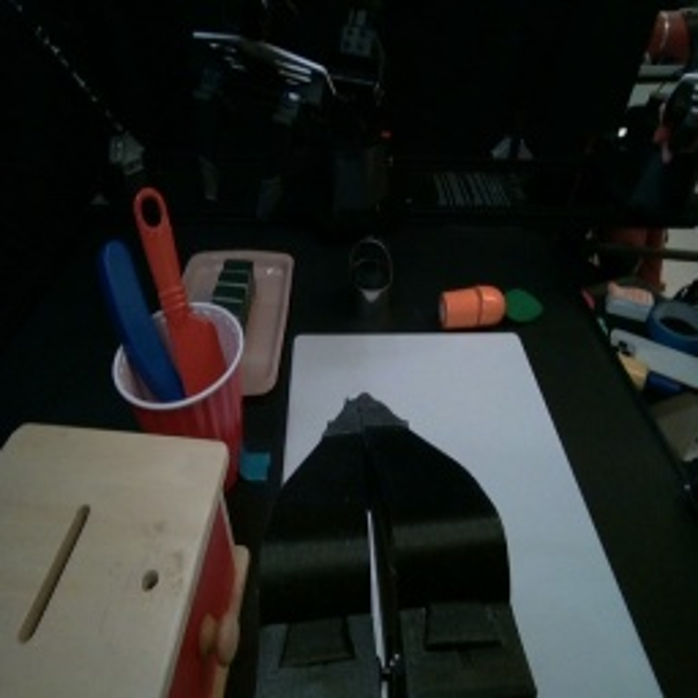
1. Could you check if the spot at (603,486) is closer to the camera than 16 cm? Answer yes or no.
No
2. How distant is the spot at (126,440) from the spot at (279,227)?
42.2 cm
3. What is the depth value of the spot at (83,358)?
48.3 cm
